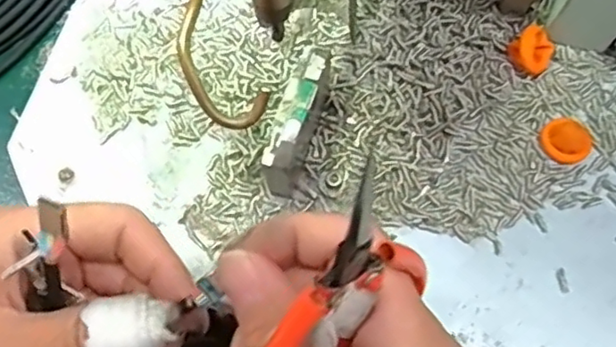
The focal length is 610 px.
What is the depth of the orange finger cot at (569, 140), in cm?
25.4
